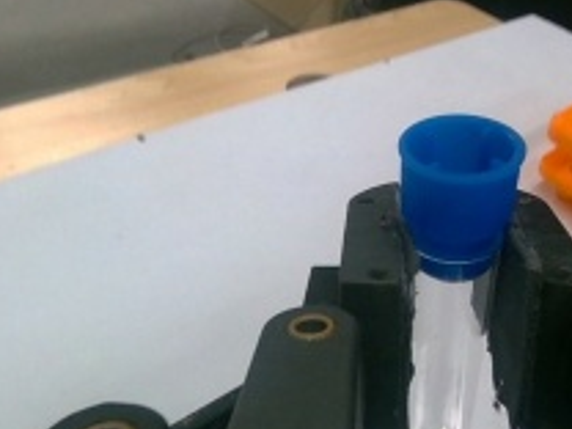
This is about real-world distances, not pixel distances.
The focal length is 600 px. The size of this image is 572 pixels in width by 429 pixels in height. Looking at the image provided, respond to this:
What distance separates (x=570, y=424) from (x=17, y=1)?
7.192ft

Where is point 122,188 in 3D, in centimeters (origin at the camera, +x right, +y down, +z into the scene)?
(-8.4, -1.3, 33.2)

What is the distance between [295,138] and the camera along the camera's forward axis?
1.223ft

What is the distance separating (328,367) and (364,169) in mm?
293

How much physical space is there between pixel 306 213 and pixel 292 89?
0.427 ft

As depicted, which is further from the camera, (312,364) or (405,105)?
(405,105)

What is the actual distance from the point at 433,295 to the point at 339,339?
2.6cm

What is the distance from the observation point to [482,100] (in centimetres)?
42.1

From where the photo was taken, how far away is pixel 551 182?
0.325 m

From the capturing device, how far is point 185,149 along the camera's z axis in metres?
0.360

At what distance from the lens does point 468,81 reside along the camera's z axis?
0.441m

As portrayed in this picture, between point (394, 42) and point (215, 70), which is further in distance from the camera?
point (394, 42)

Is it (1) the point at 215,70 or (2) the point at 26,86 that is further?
(2) the point at 26,86

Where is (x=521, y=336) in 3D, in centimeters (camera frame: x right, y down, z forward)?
(3.2, 1.7, 7.8)

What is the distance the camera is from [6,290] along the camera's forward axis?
0.909ft

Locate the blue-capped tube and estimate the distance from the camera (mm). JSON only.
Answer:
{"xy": [457, 298], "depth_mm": 91}

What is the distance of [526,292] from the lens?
7.6 centimetres

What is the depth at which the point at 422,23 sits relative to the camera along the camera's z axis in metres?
0.569
